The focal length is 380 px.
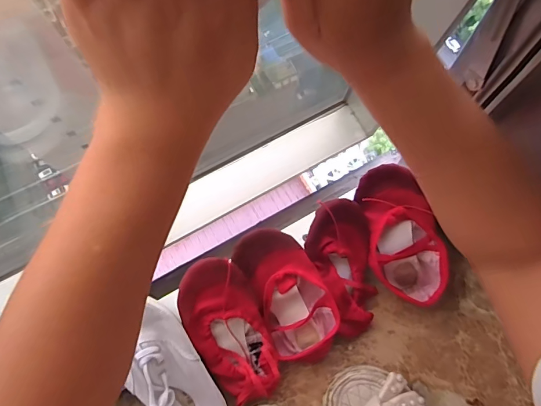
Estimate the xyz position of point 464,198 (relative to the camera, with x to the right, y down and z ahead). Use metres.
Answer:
(0.137, -0.003, 0.260)

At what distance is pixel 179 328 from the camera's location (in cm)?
40.7

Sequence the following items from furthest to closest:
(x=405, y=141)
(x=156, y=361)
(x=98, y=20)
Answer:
(x=156, y=361) → (x=405, y=141) → (x=98, y=20)

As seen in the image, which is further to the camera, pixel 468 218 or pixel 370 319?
pixel 370 319

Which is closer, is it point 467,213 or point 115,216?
point 115,216

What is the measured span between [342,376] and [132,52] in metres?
0.40

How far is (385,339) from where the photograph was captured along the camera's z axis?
0.46 meters

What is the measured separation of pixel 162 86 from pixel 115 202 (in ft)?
0.20

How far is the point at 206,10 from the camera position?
0.514 ft

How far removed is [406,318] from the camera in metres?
0.46

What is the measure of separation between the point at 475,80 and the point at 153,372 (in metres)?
0.41

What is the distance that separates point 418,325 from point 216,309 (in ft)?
0.82

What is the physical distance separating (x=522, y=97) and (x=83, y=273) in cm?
32.1

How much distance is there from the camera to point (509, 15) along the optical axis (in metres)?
0.24

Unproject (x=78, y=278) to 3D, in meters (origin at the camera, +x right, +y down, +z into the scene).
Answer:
(-0.095, 0.038, 0.197)

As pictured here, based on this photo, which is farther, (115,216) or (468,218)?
(468,218)

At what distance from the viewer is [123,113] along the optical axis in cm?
18.3

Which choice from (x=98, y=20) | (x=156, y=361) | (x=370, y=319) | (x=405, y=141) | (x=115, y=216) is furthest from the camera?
(x=370, y=319)

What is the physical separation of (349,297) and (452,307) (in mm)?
137

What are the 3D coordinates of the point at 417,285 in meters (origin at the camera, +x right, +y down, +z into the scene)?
(0.185, 0.103, 0.465)

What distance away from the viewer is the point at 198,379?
1.358ft

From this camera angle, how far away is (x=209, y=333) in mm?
425

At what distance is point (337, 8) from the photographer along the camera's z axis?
0.19 m
